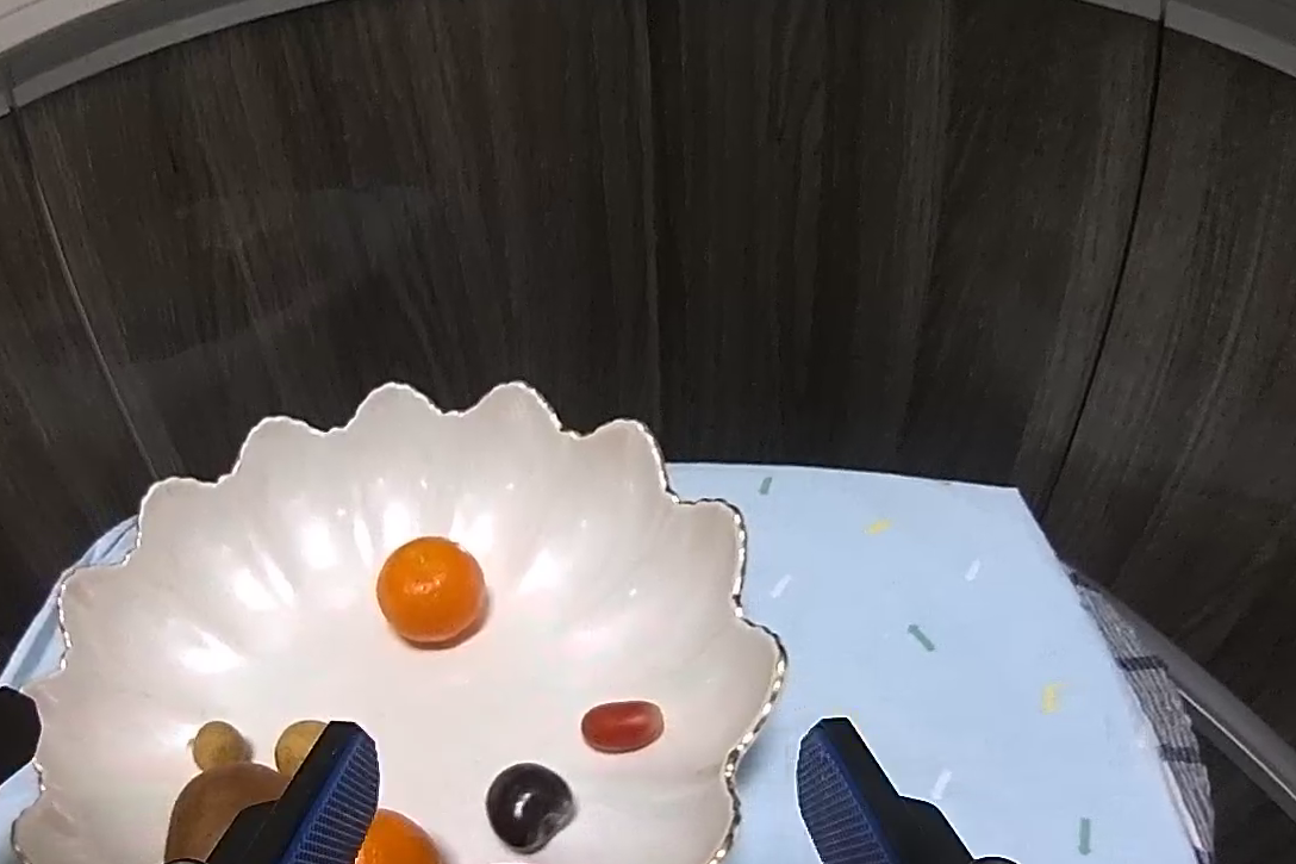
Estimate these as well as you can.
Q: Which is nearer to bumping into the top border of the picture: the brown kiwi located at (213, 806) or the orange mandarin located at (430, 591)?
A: the orange mandarin
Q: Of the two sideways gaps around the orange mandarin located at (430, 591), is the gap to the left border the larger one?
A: no
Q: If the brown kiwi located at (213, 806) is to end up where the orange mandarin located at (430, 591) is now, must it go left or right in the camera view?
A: right
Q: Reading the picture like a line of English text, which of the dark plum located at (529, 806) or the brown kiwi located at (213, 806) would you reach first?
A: the brown kiwi
